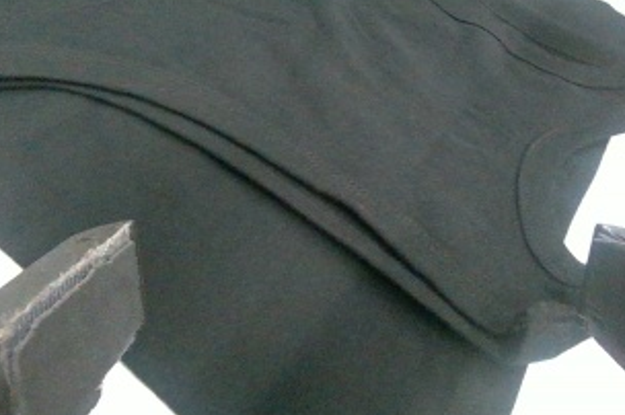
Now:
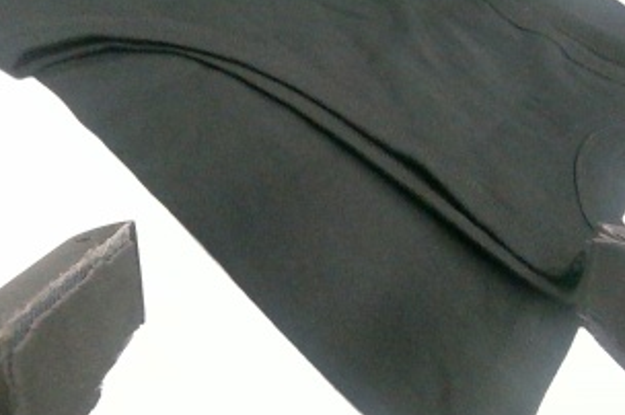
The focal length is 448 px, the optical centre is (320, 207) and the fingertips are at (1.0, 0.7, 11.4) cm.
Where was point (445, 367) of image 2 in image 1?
out of view
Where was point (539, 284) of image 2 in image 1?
[481, 343]
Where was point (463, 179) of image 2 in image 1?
[397, 216]
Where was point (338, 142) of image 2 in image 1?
[255, 185]
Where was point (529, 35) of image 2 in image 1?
[466, 27]
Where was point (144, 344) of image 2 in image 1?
out of view
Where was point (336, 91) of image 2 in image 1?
[251, 121]
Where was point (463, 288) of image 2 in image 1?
[397, 346]
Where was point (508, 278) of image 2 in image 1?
[448, 332]
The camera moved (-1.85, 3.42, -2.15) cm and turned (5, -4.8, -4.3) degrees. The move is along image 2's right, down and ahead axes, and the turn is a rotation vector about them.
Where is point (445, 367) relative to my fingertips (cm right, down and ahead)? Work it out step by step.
In image 1: out of view, so can't triangulate
Depth ~ 14.8 cm
Right of the camera = (x - centre x) * depth / focal length = (445 - 320) * 14.8 / 448 = 4.1 cm
Down from the camera = (y - centre y) * depth / focal length = (367 - 207) * 14.8 / 448 = 5.3 cm
From the fingertips = (right, down, depth) - fingertips = (4.1, 5.3, 14.8) - (1.0, 0.7, 11.4) = (3.1, 4.6, 3.4) cm
Between the fingers? no
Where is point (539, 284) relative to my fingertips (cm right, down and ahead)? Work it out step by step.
In image 1: (481, 343)
Lens distortion: small
Without the rotation = (481, 343) rotated by (-5, 4.8, 4.3) degrees = (518, 407)
Disparity in y = 407 - 284 = 123 px
Pixels from centre = 407 - 207 = 200 px
Depth = (focal length * move down - pixels from centre * move ahead) / disparity = (448 * 3.42 - 200 * (-2.15)) / 123 = (1532.16 - (-430)) / 123 = 1962.16 / 123 = 16.0 cm
Right of the camera = (x - centre x) * depth / focal length = (539 - 320) * 16.0 / 448 = 7.8 cm
Down from the camera = (y - centre y) * depth / focal length = (284 - 207) * 16.0 / 448 = 2.8 cm
From the fingertips = (right, down, depth) - fingertips = (7.8, 2.8, 16.0) - (1.0, 0.7, 11.4) = (6.8, 2.1, 4.6) cm
Between the fingers? no
